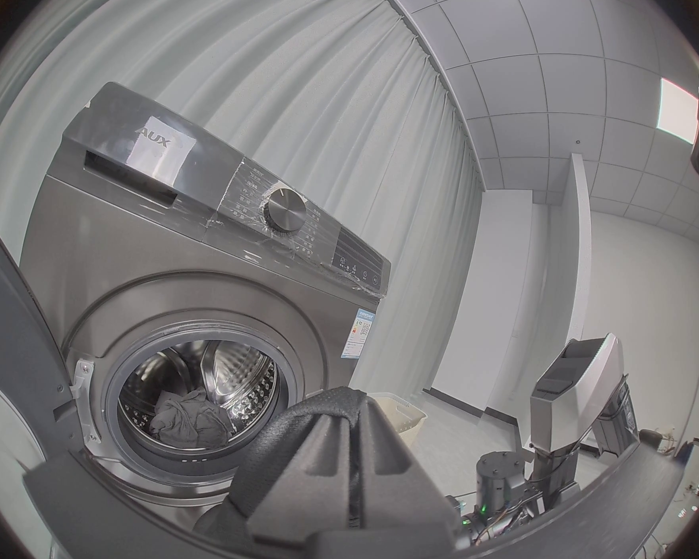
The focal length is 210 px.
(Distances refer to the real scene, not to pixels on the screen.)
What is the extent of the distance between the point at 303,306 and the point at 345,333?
12.6 cm

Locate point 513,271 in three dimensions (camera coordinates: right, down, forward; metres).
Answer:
(2.028, -0.119, 2.140)

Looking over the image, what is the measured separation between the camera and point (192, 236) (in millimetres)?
200

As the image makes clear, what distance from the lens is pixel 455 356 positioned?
2.229 meters

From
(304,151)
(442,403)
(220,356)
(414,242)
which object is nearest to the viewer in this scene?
(220,356)

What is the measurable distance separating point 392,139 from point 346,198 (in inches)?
21.20

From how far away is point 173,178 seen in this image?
167 millimetres

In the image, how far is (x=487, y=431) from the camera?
4.819ft

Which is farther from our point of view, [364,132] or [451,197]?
[451,197]

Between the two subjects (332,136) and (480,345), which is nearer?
(332,136)

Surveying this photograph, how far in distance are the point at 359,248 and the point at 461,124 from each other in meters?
2.479

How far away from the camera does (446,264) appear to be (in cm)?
183.1

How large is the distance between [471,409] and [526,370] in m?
0.816

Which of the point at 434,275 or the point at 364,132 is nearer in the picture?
the point at 364,132

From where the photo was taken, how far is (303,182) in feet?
2.576

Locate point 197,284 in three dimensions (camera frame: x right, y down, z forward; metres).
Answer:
(-0.187, 0.005, 0.220)

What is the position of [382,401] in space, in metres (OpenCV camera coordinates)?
(0.171, 0.638, 0.972)

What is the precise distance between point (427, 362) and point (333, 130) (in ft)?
7.017

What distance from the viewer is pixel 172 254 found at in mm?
189

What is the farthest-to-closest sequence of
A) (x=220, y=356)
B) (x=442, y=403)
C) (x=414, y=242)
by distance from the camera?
(x=442, y=403) > (x=414, y=242) > (x=220, y=356)

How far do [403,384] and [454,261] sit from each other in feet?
4.343

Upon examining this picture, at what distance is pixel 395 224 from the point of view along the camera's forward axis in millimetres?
1188

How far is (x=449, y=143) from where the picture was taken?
1.616 m
